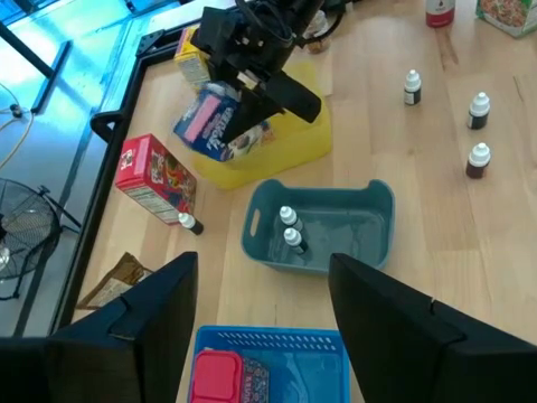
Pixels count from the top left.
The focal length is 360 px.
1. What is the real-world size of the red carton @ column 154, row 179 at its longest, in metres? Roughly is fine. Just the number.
0.12
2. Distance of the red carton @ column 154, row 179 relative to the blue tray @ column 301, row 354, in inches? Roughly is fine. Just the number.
10
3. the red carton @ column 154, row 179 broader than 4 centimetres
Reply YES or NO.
YES.
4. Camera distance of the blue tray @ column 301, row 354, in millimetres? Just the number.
373
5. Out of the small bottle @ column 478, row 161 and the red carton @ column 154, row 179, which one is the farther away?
red carton
